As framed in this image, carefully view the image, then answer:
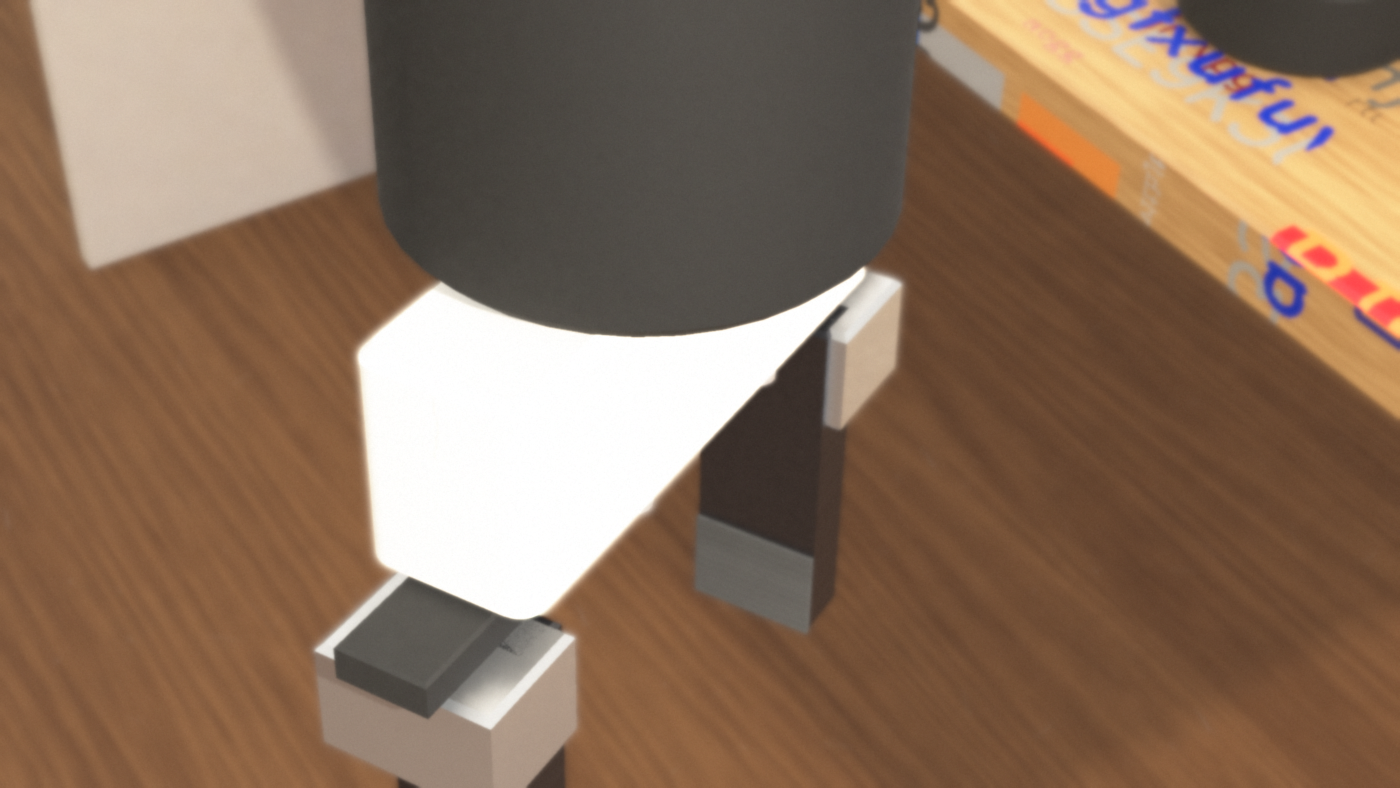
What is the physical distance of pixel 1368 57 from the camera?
0.722 meters

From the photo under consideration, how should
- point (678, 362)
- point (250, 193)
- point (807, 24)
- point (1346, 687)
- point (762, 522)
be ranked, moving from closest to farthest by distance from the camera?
point (807, 24)
point (678, 362)
point (762, 522)
point (1346, 687)
point (250, 193)

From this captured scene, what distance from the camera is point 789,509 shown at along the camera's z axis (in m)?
0.369

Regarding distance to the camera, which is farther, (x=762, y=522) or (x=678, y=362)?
(x=762, y=522)

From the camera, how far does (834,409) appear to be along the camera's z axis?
35.4cm

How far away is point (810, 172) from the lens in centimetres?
26.5

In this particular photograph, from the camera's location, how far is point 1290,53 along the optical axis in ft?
2.363

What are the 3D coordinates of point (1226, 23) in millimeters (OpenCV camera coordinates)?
(168, -119, 727)

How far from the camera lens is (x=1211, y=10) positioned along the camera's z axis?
0.730 m

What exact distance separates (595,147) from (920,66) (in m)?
2.036

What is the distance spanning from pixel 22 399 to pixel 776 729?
69.8 centimetres

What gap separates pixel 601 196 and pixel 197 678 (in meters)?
1.445

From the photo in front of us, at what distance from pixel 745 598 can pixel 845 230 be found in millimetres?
122

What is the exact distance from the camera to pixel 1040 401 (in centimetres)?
188.5

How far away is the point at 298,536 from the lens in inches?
68.94

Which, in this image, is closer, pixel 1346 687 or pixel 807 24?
pixel 807 24

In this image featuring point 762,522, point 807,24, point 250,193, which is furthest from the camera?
point 250,193

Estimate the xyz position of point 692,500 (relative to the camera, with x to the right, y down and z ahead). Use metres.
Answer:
(-0.006, 0.084, 1.789)

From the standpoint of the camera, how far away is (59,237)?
2025 mm

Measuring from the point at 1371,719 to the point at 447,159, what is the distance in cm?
148.4

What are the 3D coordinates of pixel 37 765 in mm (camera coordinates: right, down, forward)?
(-460, 258, 1579)

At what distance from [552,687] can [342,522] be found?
1.497 m
